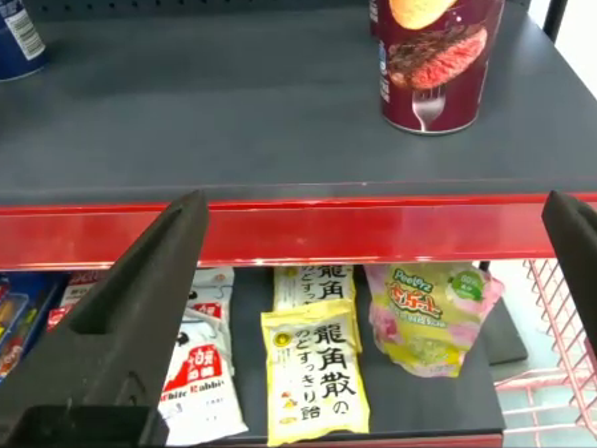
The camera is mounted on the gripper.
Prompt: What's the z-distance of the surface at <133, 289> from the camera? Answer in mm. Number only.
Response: 91

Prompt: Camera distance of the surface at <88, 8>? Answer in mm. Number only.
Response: 433

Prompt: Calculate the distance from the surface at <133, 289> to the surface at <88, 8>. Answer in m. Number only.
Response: 0.438

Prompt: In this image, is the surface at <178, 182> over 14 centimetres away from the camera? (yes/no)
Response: Yes.

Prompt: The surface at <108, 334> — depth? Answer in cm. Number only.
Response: 8.1

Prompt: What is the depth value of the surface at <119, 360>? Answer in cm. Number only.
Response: 7.8

